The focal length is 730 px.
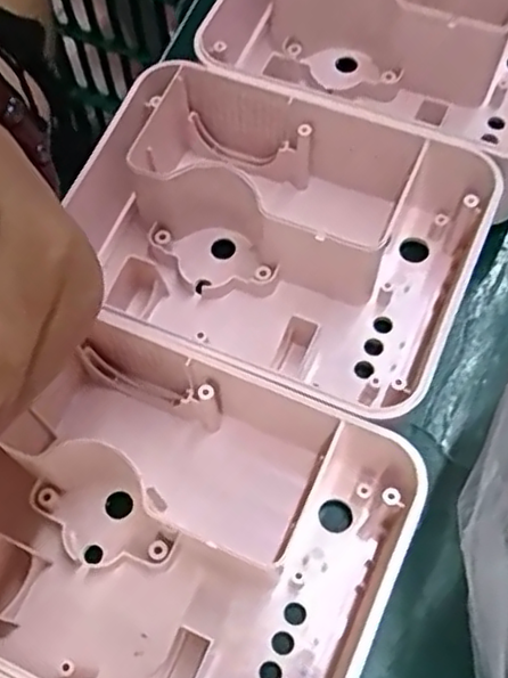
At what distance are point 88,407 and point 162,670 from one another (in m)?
0.090

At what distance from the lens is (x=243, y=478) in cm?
23.5

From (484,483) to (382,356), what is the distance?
7.9 centimetres

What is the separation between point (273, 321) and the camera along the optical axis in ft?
0.871

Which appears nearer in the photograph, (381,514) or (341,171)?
(381,514)

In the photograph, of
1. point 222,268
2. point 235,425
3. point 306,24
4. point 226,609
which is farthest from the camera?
point 306,24

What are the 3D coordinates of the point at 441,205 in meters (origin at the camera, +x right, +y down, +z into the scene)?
(0.065, -0.046, 0.262)

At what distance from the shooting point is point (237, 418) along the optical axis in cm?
23.6

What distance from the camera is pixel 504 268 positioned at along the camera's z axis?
0.884 feet

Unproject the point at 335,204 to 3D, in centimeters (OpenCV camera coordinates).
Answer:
(3.1, -5.1, 28.4)

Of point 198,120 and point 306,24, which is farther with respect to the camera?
point 306,24

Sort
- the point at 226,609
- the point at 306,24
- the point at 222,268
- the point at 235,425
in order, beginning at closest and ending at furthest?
1. the point at 226,609
2. the point at 235,425
3. the point at 222,268
4. the point at 306,24

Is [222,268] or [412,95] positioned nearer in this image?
[222,268]

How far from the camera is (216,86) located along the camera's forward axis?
0.863 feet

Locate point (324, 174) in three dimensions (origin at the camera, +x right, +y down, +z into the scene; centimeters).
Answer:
(2.5, -6.0, 27.4)

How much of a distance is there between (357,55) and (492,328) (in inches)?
4.92

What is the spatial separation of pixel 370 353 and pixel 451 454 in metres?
0.042

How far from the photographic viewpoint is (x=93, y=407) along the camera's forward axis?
0.251 meters

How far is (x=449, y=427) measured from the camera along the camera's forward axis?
0.245 meters

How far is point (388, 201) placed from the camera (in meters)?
0.273

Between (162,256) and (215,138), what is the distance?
52 millimetres

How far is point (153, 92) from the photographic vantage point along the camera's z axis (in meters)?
0.257

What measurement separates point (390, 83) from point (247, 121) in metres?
0.061
